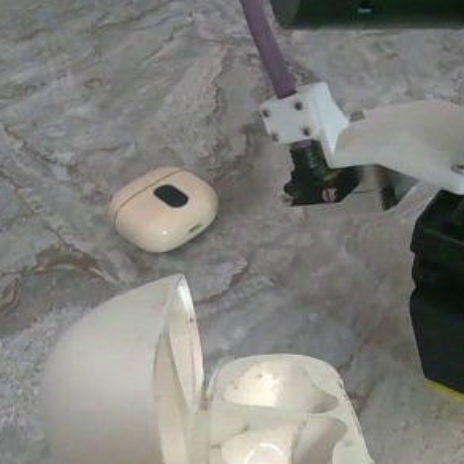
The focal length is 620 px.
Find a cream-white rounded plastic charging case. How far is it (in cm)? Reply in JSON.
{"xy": [266, 448], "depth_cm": 6.8}
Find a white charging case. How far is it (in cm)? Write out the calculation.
Pixel: (168, 206)
Endpoints: (123, 236), (204, 182)
Size in the image = sqrt((204 - 123)**2 + (236 - 182)**2) = 97 px
Physical size ~ 5.2 cm
Distance = focal length * physical size / size in the image = 620 * 5.2 / 97 = 33.2 cm
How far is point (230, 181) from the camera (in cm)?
36.5
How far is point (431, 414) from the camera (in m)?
0.268
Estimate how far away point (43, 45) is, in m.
0.459
